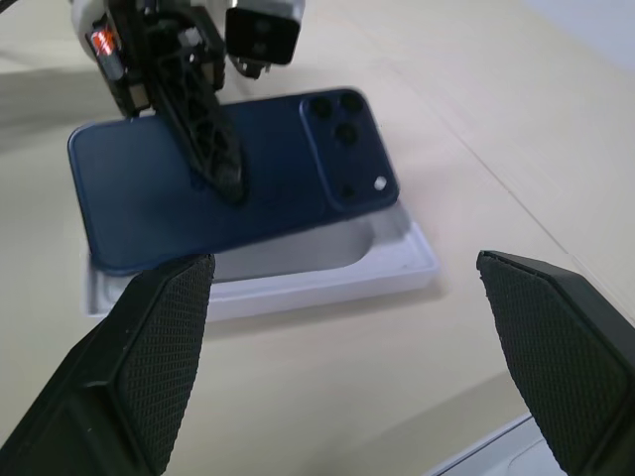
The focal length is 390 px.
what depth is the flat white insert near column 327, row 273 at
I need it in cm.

22.3

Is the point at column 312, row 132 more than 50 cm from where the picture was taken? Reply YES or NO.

NO

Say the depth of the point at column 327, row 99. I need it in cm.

20.0

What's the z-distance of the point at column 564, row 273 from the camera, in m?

0.075

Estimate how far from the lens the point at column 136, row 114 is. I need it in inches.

7.8

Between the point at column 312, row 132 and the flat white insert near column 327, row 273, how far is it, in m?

0.079

